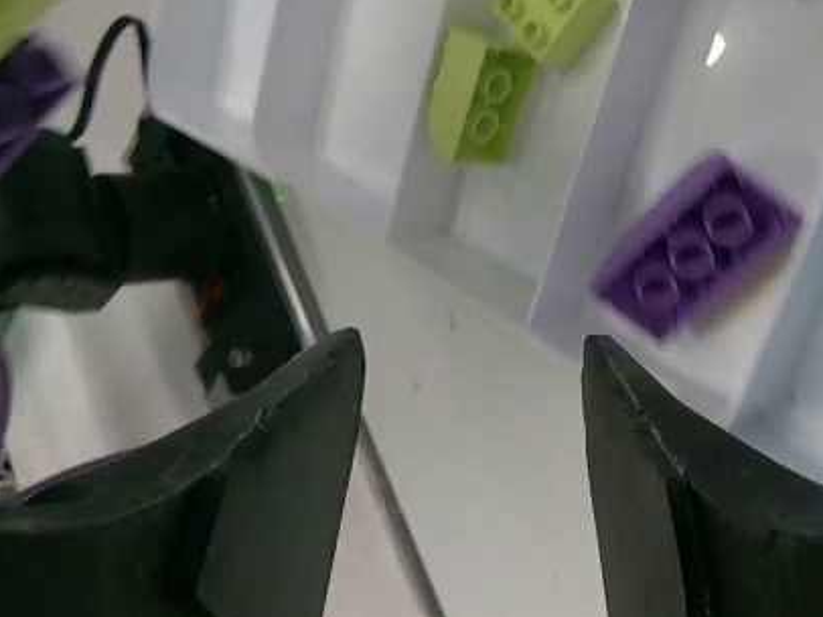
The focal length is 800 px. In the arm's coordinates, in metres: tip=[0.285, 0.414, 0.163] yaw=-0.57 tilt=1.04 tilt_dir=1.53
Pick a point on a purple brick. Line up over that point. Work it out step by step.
Purple brick: at (706, 242)
Going straight down, the gripper lands at: (771, 297)
Gap right in the picture ≈ -0.012 m
Gap up in the picture ≈ 0.017 m
Picture right, in the arm's axes = (cos(yaw), sin(yaw)) = (cos(-0.57), sin(-0.57)) = (0.842, -0.540)
Picture up, in the arm's axes = (-sin(yaw), cos(yaw)) = (0.540, 0.842)
Move = gap right × picture right + gap up × picture up = -0.012 × (0.842, -0.540) + 0.017 × (0.540, 0.842) = (-0.001, 0.021) m
Goal = tip + move = (0.285, 0.414) + (-0.001, 0.021) = (0.284, 0.435) m
Distance to move = √((-0.001)² + 0.021²) = 0.021 m
Lined up to begin with (within 0.02 m)? 0.021 ≥ 0.02, so no
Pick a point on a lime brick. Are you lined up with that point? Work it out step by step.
Lime brick: at (485, 76)
Going straight down, the gripper lands at: (771, 297)
Gap right in the picture ≈ -0.098 m
Gap up in the picture ≈ 0.077 m
Picture right, in the arm's axes = (cos(yaw), sin(yaw)) = (cos(-0.57), sin(-0.57)) = (0.842, -0.540)
Picture up, in the arm's axes = (-sin(yaw), cos(yaw)) = (0.540, 0.842)
Move = gap right × picture right + gap up × picture up = -0.098 × (0.842, -0.540) + 0.077 × (0.540, 0.842) = (-0.041, 0.118) m
Goal = tip + move = (0.285, 0.414) + (-0.041, 0.118) = (0.244, 0.532) m
Distance to move = √((-0.041)² + 0.118²) = 0.125 m
Lined up (within 0.02 m)? 0.125 ≥ 0.02, so no
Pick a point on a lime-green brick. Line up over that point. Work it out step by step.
Lime-green brick: at (556, 5)
Going straight down, the gripper lands at: (771, 297)
Gap right in the picture ≈ -0.066 m
Gap up in the picture ≈ 0.098 m
Picture right, in the arm's axes = (cos(yaw), sin(yaw)) = (cos(-0.57), sin(-0.57)) = (0.842, -0.540)
Picture up, in the arm's axes = (-sin(yaw), cos(yaw)) = (0.540, 0.842)
Move = gap right × picture right + gap up × picture up = -0.066 × (0.842, -0.540) + 0.098 × (0.540, 0.842) = (-0.003, 0.118) m
Goal = tip + move = (0.285, 0.414) + (-0.003, 0.118) = (0.282, 0.532) m
Distance to move = √((-0.003)² + 0.118²) = 0.118 m
Lined up to begin with (within 0.02 m)? 0.118 ≥ 0.02, so no
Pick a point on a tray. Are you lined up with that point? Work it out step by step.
Tray: at (294, 49)
Going straight down, the gripper lands at: (771, 297)
Gap right in the picture ≈ -0.225 m
Gap up in the picture ≈ 0.106 m
Picture right, in the arm's axes = (cos(yaw), sin(yaw)) = (cos(-0.57), sin(-0.57)) = (0.842, -0.540)
Picture up, in the arm's axes = (-sin(yaw), cos(yaw)) = (0.540, 0.842)
Move = gap right × picture right + gap up × picture up = -0.225 × (0.842, -0.540) + 0.106 × (0.540, 0.842) = (-0.132, 0.211) m
Goal = tip + move = (0.285, 0.414) + (-0.132, 0.211) = (0.153, 0.625) m
Distance to move = √((-0.132)² + 0.211²) = 0.249 m
Lined up (within 0.02 m)? 0.249 ≥ 0.02, so no
